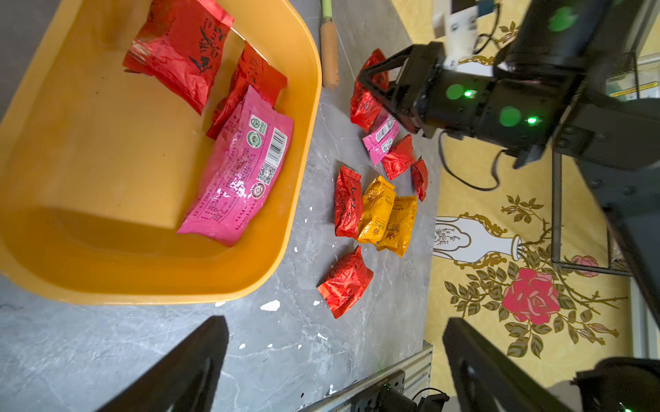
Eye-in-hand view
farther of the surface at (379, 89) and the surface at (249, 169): surface at (379, 89)
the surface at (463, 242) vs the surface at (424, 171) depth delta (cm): 15
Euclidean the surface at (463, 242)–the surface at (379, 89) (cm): 61
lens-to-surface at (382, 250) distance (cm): 48
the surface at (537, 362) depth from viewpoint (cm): 55
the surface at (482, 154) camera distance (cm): 74
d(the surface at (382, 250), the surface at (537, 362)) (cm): 48
